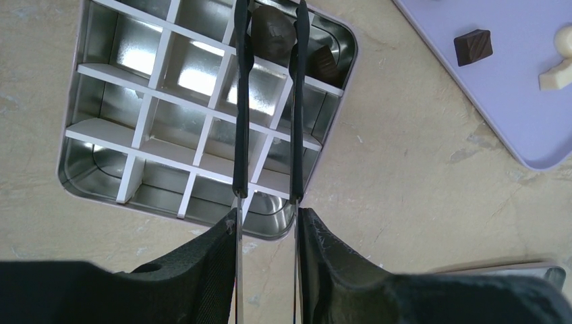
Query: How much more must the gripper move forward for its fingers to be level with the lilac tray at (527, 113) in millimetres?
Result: 162 mm
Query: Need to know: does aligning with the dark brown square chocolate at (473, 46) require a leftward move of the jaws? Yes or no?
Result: No
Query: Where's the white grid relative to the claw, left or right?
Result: Left
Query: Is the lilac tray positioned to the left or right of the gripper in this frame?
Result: Right
